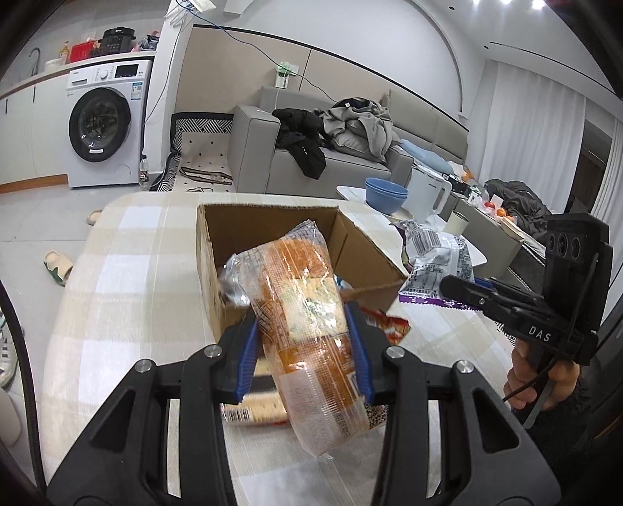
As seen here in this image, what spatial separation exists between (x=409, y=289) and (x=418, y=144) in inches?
121.34

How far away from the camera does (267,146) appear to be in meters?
1.442

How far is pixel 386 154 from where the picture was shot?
6.869ft

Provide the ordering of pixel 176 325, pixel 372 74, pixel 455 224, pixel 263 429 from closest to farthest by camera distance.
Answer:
pixel 263 429 → pixel 176 325 → pixel 455 224 → pixel 372 74

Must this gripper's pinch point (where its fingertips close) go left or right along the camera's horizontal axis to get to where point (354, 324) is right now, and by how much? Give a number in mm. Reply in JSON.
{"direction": "right", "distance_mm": 22}

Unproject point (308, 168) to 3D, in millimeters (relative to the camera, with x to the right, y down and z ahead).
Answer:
(22, -526, 1586)

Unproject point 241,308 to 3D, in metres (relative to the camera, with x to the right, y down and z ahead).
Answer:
(-0.049, 0.049, 0.175)

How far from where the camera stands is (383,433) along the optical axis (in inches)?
8.10

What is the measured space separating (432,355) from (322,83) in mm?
2525

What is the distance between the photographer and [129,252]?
12.53 inches

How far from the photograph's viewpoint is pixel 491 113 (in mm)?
2276

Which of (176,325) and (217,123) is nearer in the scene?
(176,325)

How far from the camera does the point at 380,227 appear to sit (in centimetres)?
65.7

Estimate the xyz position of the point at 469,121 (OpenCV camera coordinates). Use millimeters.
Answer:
(2559, -1928, 2716)

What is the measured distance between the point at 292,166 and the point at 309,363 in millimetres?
1613

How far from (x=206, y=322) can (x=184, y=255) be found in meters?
0.135

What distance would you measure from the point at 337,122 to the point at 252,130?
92.6 cm

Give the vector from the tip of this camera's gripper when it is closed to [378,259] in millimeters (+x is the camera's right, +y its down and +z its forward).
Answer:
(98, -16, 182)

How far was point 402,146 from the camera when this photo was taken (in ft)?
7.379

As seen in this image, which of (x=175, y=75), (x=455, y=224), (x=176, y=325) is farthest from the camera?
(x=175, y=75)

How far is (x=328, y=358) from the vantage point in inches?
3.89

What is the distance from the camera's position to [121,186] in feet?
4.743

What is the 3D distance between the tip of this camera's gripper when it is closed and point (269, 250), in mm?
38

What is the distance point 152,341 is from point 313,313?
23.1 cm

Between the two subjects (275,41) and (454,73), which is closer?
(275,41)

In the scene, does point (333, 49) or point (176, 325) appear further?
point (333, 49)

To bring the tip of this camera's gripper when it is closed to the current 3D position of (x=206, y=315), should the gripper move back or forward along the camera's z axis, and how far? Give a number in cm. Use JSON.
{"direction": "forward", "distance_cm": 14.7}
